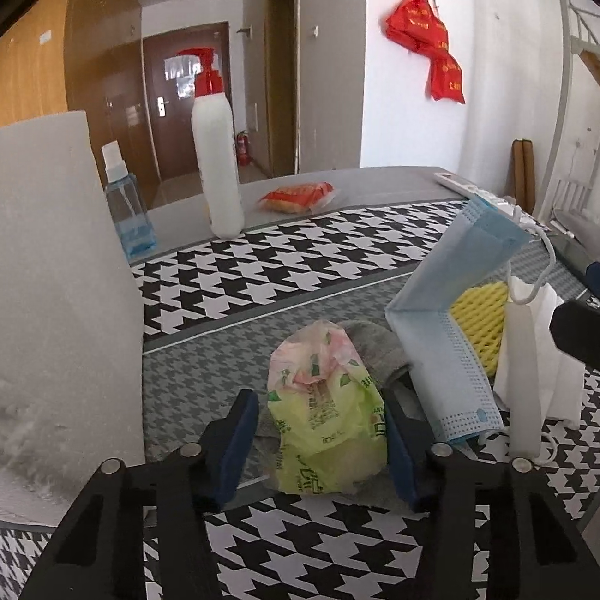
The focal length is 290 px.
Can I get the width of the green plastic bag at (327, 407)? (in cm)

4.5

